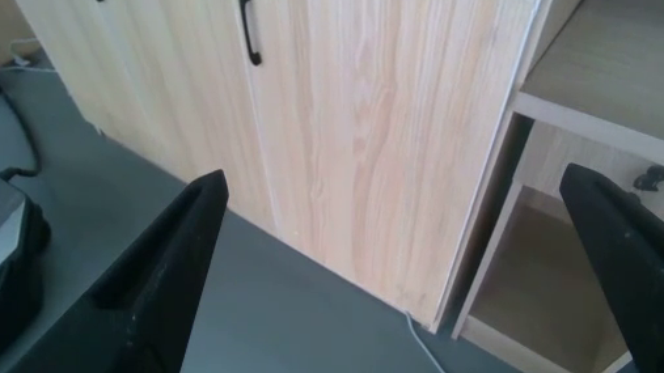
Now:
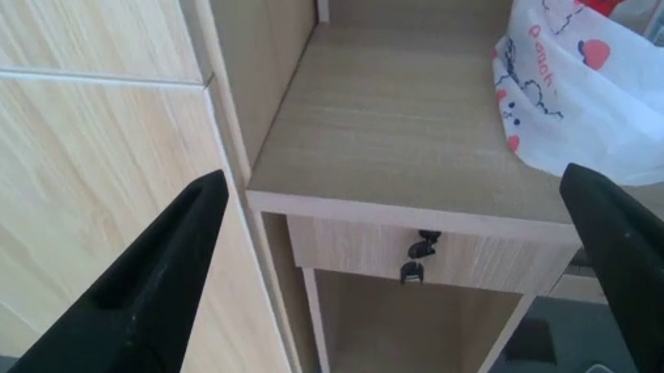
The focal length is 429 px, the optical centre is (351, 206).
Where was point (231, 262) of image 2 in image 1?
[463, 157]
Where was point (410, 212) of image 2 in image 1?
[656, 143]
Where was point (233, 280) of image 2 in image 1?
[454, 176]
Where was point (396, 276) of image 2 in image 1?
hidden
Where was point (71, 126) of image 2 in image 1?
[417, 9]
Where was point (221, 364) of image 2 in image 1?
[389, 262]
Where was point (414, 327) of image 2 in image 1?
[556, 308]
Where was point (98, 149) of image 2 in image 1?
[424, 32]
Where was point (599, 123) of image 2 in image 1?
out of view
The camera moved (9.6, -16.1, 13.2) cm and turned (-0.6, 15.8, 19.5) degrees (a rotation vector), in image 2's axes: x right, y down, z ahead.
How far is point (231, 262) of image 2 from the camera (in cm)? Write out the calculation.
In image 1: (463, 157)
Lens distortion: small
Without the rotation = (463, 157) rotated by (0.6, -15.8, -19.5) degrees = (322, 140)
Disparity in y = 140 − 262 = -122 px
Pixels from centre = 140 − 206 = -66 px
Depth = (focal length × move down − pixels from centre × move ahead) / disparity = (429 × (-16.1) − (-66) × 13.2) / (-122) = (-6906.9 − (-871.2)) / (-122) = -6035.7 / (-122) = 49.5 cm
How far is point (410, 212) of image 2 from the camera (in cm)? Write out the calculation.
In image 1: (656, 143)
Lens distortion: small
Without the rotation = (656, 143) rotated by (0.6, -15.8, -19.5) degrees = (474, 79)
Disparity in y = 79 − 212 = -133 px
Pixels from centre = 79 − 206 = -127 px
Depth = (focal length × move down − pixels from centre × move ahead) / disparity = (429 × (-16.1) − (-127) × 13.2) / (-133) = (-6906.9 − (-1676.4)) / (-133) = -5230.5 / (-133) = 39.3 cm
